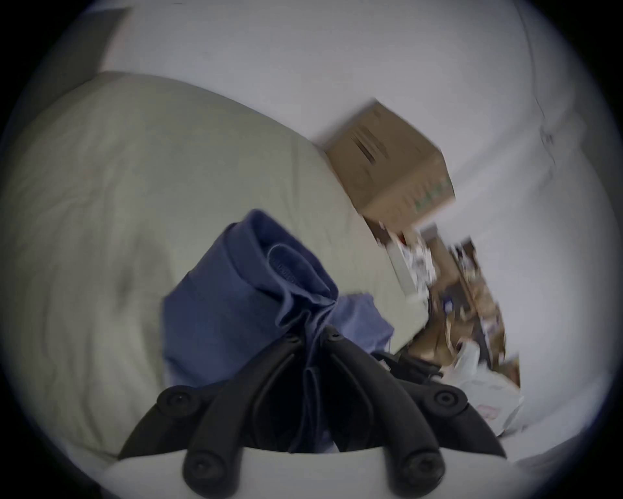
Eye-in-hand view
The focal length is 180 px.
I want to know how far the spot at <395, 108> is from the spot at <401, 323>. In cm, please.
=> 126.7 cm.
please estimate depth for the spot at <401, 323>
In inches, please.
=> 23.6 in.
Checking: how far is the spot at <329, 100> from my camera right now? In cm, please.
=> 81.7 cm.
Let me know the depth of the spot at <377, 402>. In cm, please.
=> 4.5 cm.
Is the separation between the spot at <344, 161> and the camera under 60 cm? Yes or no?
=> No.
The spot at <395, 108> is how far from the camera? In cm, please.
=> 90.0 cm.
